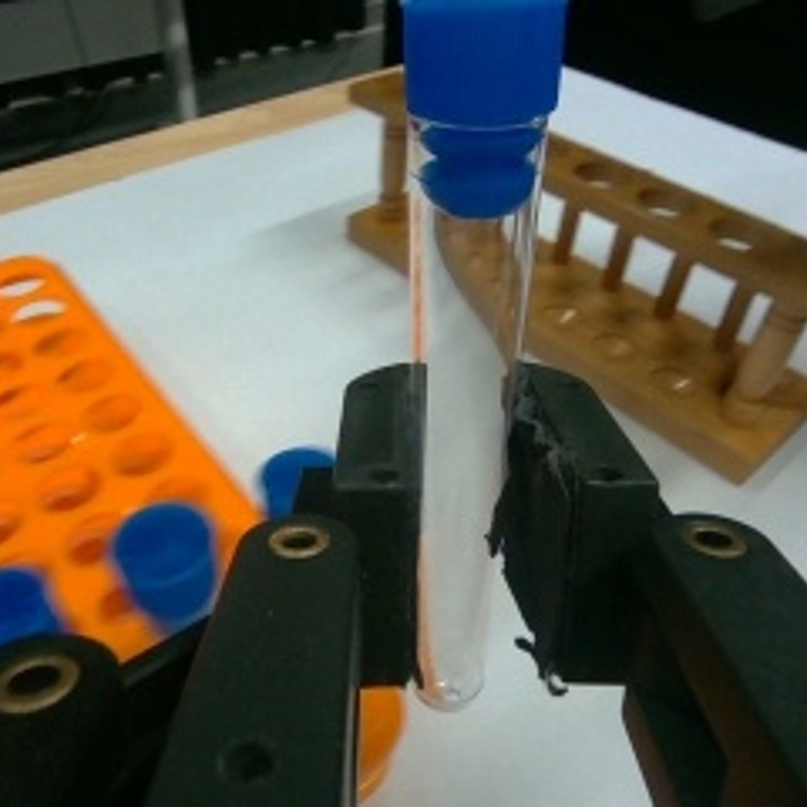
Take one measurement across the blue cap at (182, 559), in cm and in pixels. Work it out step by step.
Actual size ≈ 1.4 cm
Edge pixels: (125, 585), (214, 545)
Size in the image = √((214 - 125)² + (585 - 545)²) = 98 px
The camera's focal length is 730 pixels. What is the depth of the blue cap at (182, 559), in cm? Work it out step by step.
Distance from the camera = focal length × actual size / size in the image = 730 × 1.4 / 98 = 10.4 cm
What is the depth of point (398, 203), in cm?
39.1
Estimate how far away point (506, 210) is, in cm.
6.5
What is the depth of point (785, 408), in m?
0.299
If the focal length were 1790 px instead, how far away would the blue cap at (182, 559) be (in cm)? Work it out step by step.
Distance from the camera = focal length × actual size / size in the image = 1790 × 1.4 / 98 = 25.6 cm
